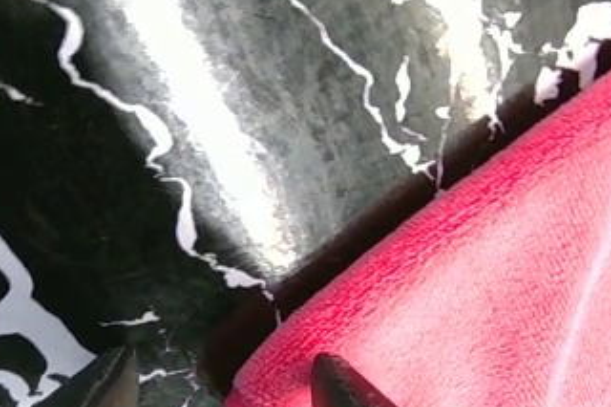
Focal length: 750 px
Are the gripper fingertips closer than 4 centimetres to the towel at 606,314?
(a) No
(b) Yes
a
